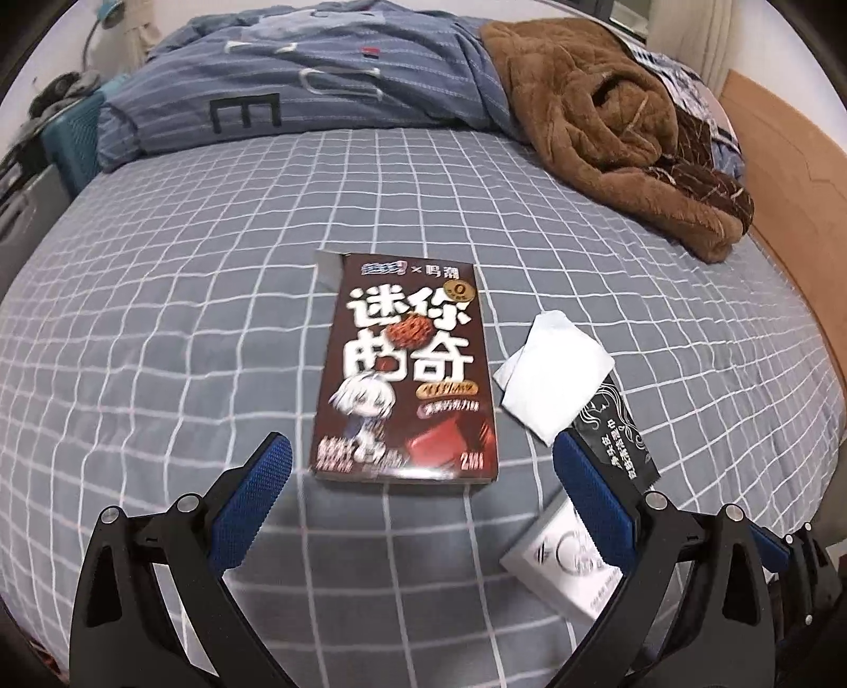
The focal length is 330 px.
- closer to viewer the blue striped duvet @ (318, 80) vs the black wet-wipe sachet @ (617, 432): the black wet-wipe sachet
- closest to lens, the white earphone box @ (569, 561) or the brown fleece blanket @ (620, 133): the white earphone box
- estimated 3D distance, the white tissue @ (553, 373) to the black wet-wipe sachet @ (617, 432): 7.0 cm
- width of the dark brown snack box @ (405, 379): 8.9 cm
